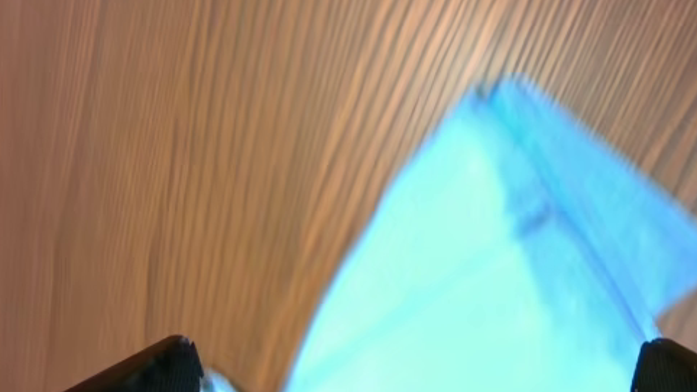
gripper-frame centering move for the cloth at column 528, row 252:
Right 60 millimetres, then down 66 millimetres.
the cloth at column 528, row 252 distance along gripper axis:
149 millimetres.
